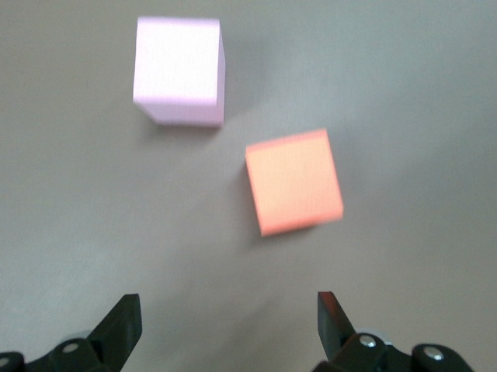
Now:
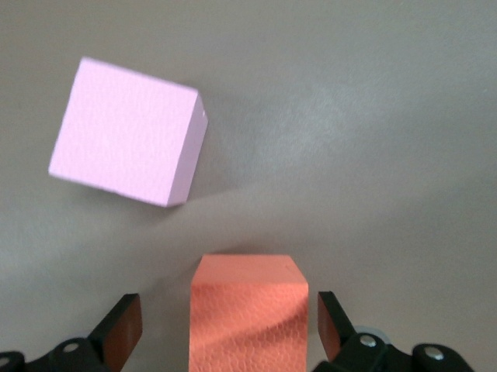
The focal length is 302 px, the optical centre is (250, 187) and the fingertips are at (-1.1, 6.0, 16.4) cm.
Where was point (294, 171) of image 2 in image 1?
[298, 84]
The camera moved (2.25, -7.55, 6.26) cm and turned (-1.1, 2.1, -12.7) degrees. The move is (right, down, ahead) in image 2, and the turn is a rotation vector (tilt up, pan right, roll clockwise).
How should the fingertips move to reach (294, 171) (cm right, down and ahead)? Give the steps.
Same point in image 1: (298, 84)
Lens distortion: small
With the camera's turn undone = (298, 84) rotated by (1.1, -2.1, 12.7) degrees = (309, 90)
Disparity in y = 90 - 171 = -81 px
Pixels from centre = 90 - 187 = -97 px
Depth = (focal length · move down - pixels from centre · move ahead) / disparity = (302 · (-7.55) - (-97) · 6.26) / (-81) = (-2280.1 - (-607.22)) / (-81) = -1672.88 / (-81) = 20.7 cm
Right of the camera = (x - centre x) · depth / focal length = (294 - 250) · 20.7 / 302 = 3.0 cm
Down from the camera = (y - centre y) · depth / focal length = (171 - 187) · 20.7 / 302 = -1.1 cm
From the fingertips = (right, down, depth) - fingertips = (3.0, -1.1, 20.7) - (-1.1, 6.0, 16.4) = (4.1, -7.1, 4.3) cm
Is that point where the fingertips would close? no
